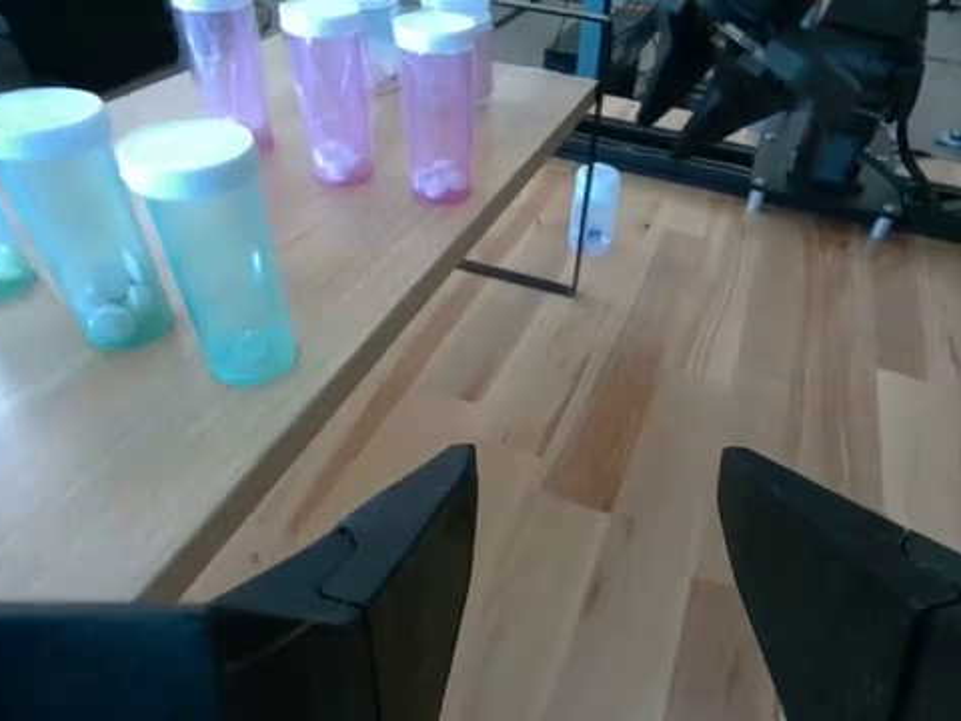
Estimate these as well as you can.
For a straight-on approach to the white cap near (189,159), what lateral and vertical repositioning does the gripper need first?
Needs 8.4 centimetres left and 5.0 centimetres up to point at the white cap near (189,159).
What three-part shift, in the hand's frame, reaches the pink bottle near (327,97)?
To get to the pink bottle near (327,97): 9.0 centimetres left, 6.7 centimetres up and 15.1 centimetres forward.
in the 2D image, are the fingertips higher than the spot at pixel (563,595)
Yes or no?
Yes.
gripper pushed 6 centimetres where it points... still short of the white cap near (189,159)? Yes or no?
No.
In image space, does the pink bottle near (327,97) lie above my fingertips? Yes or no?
Yes.
